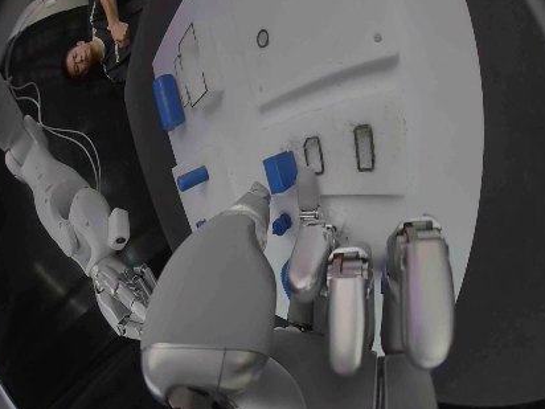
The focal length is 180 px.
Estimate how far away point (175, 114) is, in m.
0.203
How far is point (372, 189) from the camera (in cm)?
11.0
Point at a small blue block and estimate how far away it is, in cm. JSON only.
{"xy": [279, 168], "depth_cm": 11.9}
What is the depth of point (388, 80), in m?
0.084
